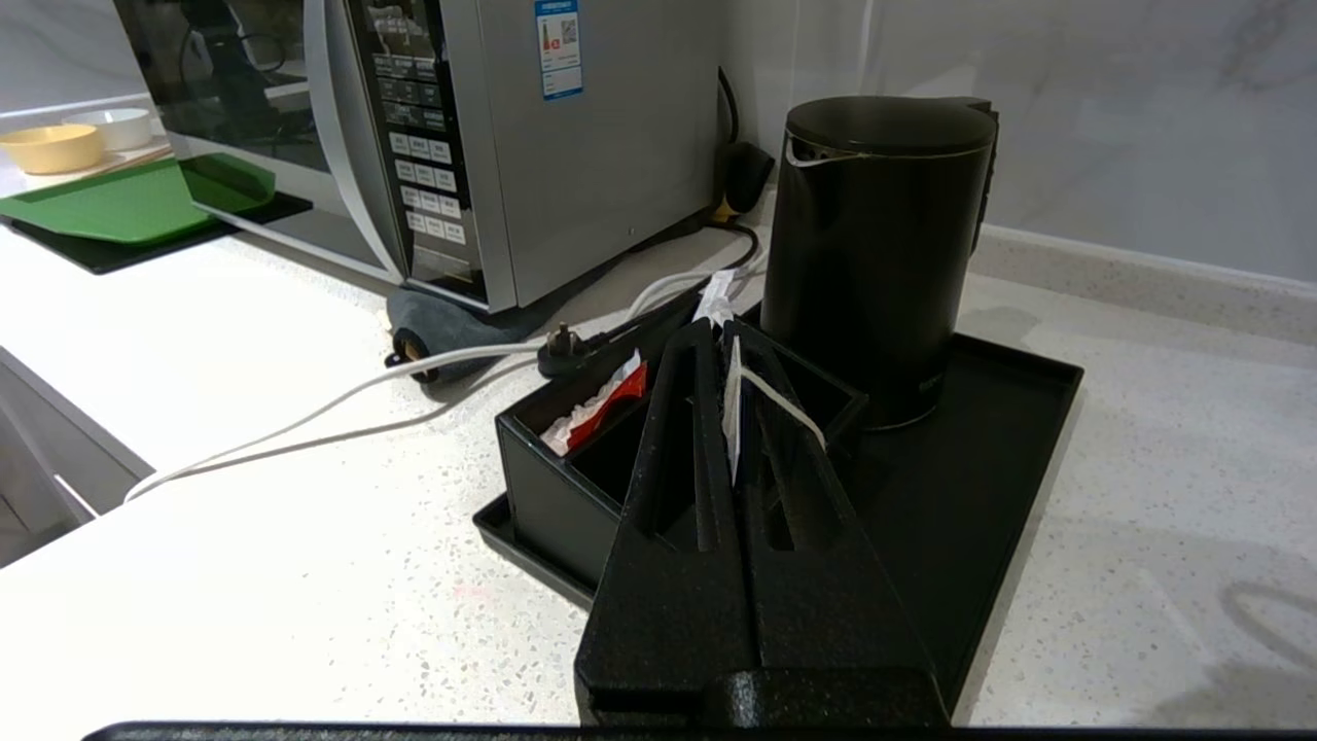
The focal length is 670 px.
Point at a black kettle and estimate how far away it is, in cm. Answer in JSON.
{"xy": [876, 257], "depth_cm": 37.6}
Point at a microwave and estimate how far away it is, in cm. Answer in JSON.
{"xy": [535, 145], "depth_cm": 49.1}
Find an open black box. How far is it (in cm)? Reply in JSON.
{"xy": [577, 444], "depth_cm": 30.6}
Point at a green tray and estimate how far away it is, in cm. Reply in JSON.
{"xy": [122, 200], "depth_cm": 78.8}
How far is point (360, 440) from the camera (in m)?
0.436
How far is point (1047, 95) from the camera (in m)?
0.543
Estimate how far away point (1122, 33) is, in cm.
50.0
